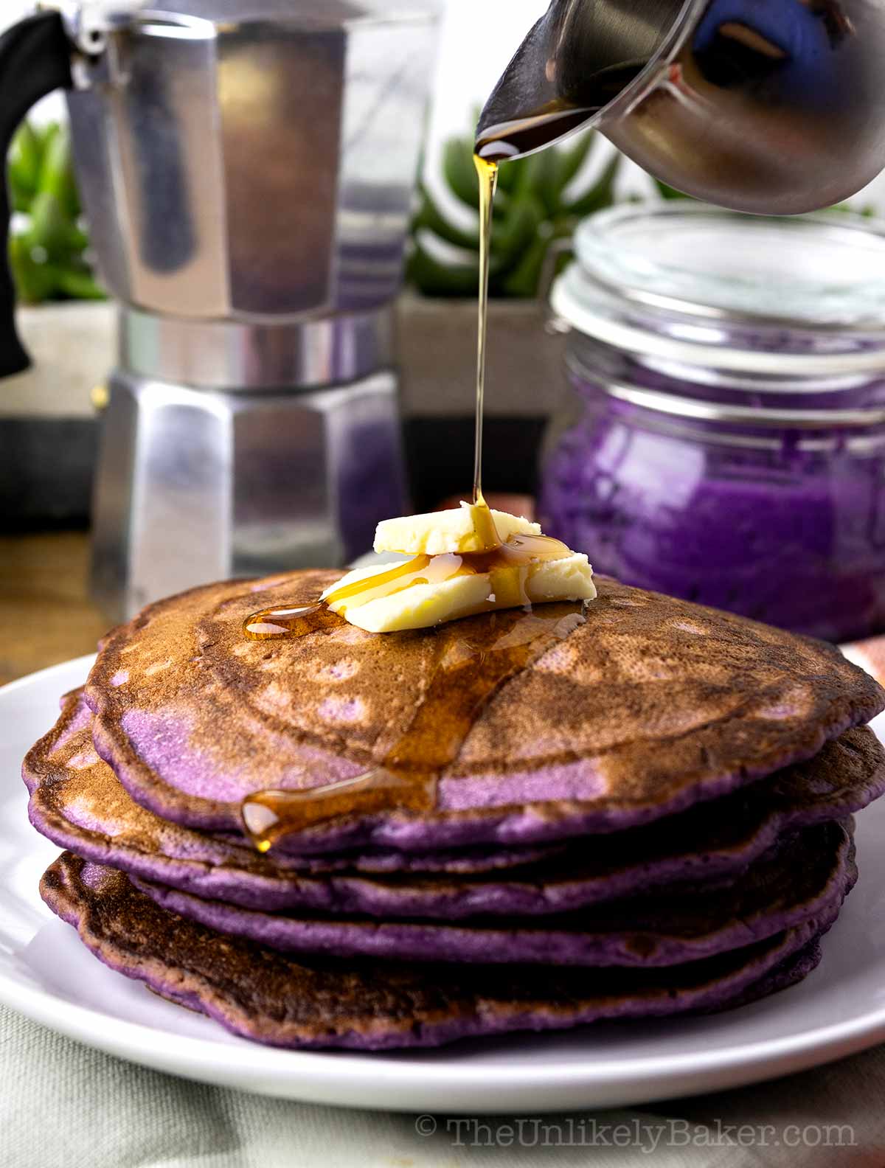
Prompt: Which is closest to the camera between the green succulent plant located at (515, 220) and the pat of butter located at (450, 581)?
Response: The pat of butter

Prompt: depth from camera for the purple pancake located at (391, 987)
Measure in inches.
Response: 13.5 in

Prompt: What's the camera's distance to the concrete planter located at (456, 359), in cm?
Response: 66.8 cm

